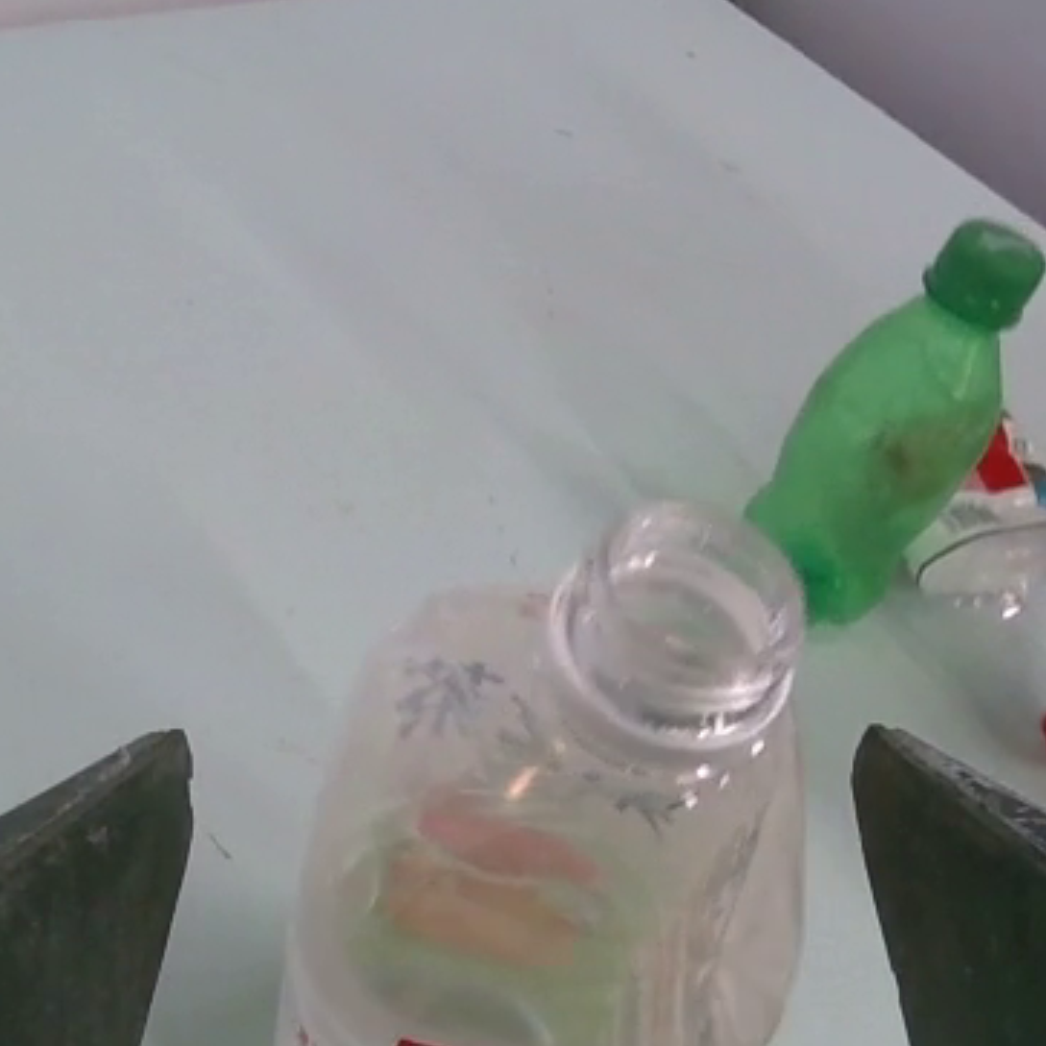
Prompt: I need to know which of the slim bottle at <548, 923> and the green bottle at <903, 416> is farther from the camera.
Response: green bottle

Prompt: Do you know how wide the green cap at <984, 275> is, in centimeters? Number only.
Response: 2.9

Prompt: distance from camera to the green cap at <984, 275>, in centimeters? Number only.
Response: 32.8

